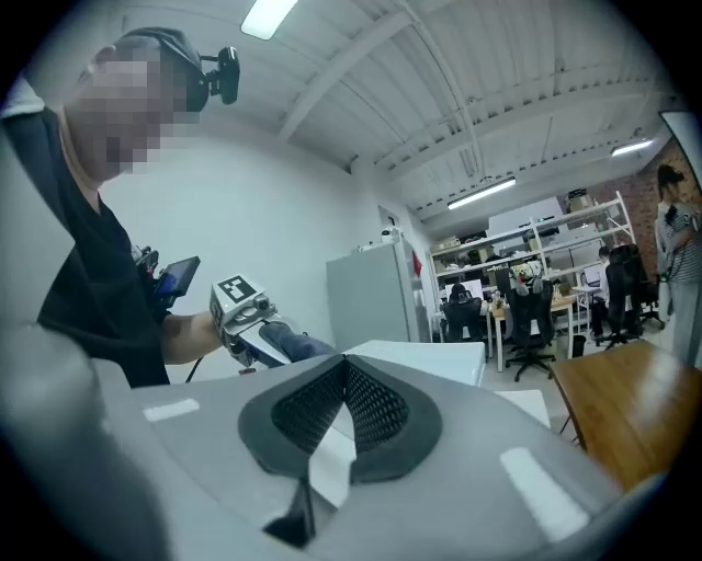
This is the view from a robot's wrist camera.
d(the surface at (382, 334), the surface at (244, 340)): 79 centimeters
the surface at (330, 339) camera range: 116 centimeters
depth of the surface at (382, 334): 88 centimeters
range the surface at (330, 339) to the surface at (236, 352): 100 centimeters
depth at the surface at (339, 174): 169 centimeters
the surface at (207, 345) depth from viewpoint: 23 centimeters
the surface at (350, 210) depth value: 167 centimeters
